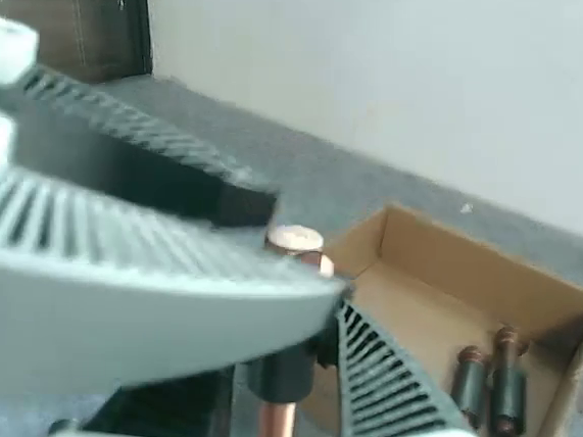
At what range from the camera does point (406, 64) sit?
1.549 feet

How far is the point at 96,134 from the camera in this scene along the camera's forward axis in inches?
4.32

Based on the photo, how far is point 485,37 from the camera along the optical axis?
0.41m

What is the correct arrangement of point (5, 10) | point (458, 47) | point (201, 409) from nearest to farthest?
point (201, 409)
point (458, 47)
point (5, 10)

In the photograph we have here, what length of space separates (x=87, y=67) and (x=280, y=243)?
0.72 meters

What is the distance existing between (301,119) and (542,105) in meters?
0.28

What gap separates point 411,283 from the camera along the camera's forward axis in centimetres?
34.7

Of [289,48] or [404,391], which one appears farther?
[289,48]

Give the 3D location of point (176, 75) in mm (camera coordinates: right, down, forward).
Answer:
(-178, -222, 723)

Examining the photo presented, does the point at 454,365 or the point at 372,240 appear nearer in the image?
the point at 454,365

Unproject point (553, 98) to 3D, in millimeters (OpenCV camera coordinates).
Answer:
(231, -106, 396)

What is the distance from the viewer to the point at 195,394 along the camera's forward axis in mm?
88

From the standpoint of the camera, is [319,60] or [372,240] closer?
[372,240]

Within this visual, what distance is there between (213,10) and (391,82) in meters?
0.28

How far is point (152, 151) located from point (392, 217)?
25.7 cm

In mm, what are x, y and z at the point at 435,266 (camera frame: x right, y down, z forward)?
(106, 36, 335)

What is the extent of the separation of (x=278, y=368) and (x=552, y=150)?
0.40 meters

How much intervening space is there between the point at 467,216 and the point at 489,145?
0.07 meters

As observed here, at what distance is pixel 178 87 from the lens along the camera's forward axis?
73.6 cm

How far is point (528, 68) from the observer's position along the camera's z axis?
1.315ft

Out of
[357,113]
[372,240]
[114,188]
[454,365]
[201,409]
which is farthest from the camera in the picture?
[357,113]

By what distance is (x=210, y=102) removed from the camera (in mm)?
688

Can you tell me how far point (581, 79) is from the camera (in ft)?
1.24
